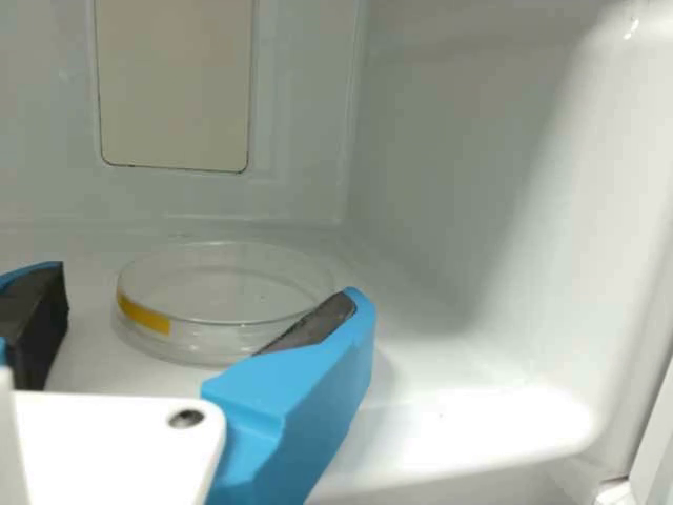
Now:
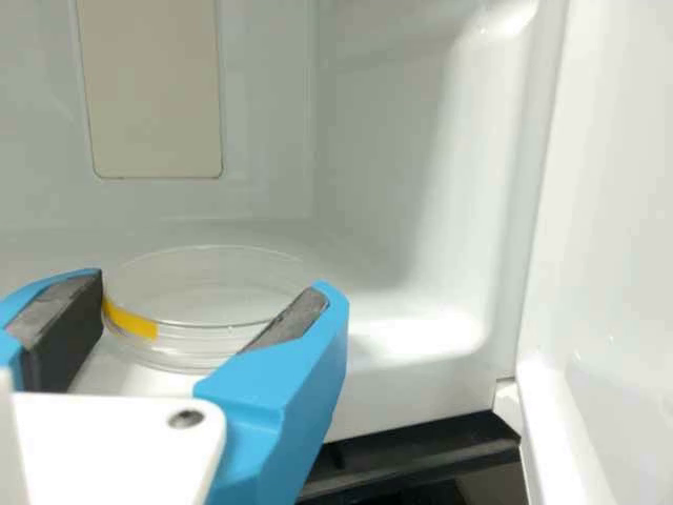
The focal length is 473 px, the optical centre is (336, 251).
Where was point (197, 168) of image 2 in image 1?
[218, 161]
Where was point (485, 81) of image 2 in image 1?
[632, 93]
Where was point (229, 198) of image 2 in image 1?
[252, 197]
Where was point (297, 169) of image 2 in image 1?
[331, 170]
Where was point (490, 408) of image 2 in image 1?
out of view
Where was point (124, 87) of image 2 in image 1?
[142, 61]
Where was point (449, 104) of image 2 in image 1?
[565, 117]
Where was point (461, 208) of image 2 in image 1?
[571, 255]
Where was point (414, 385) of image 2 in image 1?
[503, 490]
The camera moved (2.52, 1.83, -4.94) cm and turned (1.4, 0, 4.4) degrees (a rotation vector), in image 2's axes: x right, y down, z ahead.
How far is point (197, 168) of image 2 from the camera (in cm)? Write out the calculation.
Match in image 1: (218, 161)
Lens distortion: small
Corrected for the turn = (218, 161) rotated by (-1.4, 0, -4.4) degrees = (212, 182)
Disparity in x = 212 - 197 = 15 px
Pixels from centre = 212 - 336 = -124 px
Depth = (focal length * move right - pixels from centre * move ahead) / disparity = (473 * 2.52 - (-124) * (-4.94)) / 15 = (1191.96 - 612.56) / 15 = 579.4 / 15 = 38.6 cm
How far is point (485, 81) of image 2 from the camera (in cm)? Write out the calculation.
Match in image 1: (632, 93)
Lens distortion: small
Corrected for the turn = (632, 93) rotated by (-1.4, 0, -4.4) degrees = (617, 84)
Disparity in x = 617 - 485 = 132 px
Pixels from centre = 617 - 336 = 281 px
Depth = (focal length * move right - pixels from centre * move ahead) / disparity = (473 * 2.52 - 281 * (-4.94)) / 132 = (1191.96 - (-1388.14)) / 132 = 2580.1 / 132 = 19.5 cm
